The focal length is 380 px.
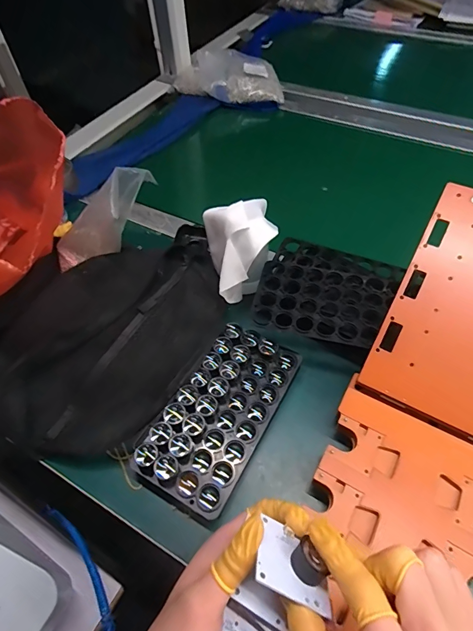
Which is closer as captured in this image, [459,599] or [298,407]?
[459,599]

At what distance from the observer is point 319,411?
42.5cm

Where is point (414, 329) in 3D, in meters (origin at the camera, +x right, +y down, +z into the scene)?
(0.179, 0.014, 0.380)

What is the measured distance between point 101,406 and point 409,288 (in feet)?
1.153

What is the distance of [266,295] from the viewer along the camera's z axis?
0.446 metres

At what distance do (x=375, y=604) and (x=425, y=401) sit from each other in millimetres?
222

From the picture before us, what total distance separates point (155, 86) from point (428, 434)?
915mm

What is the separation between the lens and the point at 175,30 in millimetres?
862

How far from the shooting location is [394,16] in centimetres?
107.4

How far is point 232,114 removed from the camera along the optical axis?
0.850m

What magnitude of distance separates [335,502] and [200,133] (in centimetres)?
79.6

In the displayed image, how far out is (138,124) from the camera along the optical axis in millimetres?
808

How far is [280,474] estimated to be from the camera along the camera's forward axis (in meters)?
0.384

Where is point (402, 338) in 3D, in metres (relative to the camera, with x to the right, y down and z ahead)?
(0.167, 0.024, 0.381)

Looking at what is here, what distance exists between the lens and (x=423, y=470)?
1.138 feet

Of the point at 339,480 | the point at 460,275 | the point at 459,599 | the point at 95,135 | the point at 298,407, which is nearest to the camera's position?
the point at 459,599

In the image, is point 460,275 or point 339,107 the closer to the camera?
point 460,275

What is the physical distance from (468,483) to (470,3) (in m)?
1.312

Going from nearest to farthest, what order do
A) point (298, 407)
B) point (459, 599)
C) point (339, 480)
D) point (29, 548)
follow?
point (459, 599)
point (339, 480)
point (298, 407)
point (29, 548)

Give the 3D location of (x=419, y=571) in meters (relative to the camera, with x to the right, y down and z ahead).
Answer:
(0.091, 0.128, 0.188)

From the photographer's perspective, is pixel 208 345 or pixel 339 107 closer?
pixel 208 345

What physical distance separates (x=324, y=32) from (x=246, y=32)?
240mm

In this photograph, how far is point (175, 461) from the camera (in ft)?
1.187
